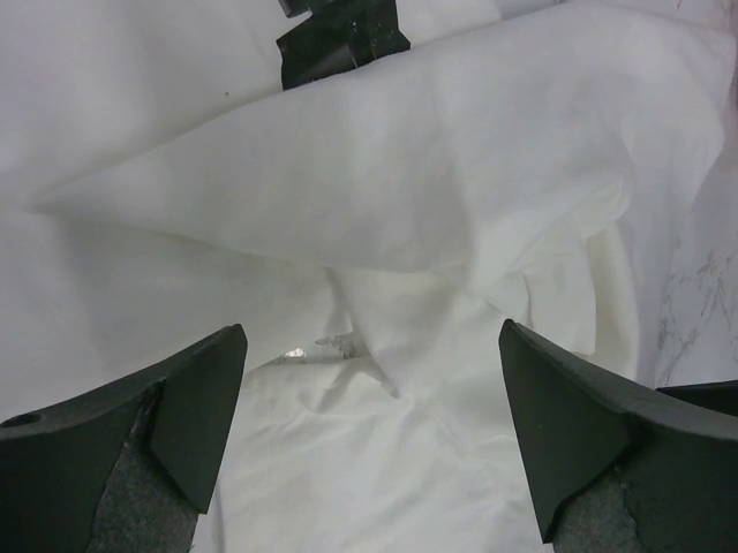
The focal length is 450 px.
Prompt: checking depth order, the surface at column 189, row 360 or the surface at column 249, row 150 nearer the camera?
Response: surface at column 189, row 360

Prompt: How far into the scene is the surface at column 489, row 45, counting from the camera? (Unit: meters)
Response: 0.221

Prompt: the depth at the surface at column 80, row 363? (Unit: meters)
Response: 0.158

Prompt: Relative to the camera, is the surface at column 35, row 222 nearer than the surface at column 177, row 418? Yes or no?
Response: No.

